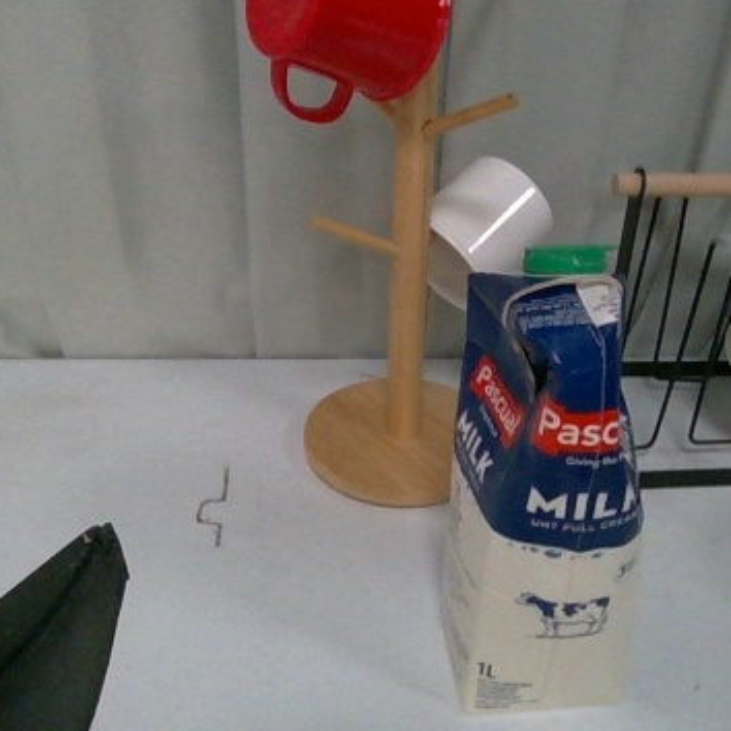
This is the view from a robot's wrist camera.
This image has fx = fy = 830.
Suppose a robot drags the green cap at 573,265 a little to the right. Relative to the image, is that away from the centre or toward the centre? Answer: Away from the centre.
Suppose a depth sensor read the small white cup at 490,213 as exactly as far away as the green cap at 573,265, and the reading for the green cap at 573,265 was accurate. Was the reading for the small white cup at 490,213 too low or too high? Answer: Too low.
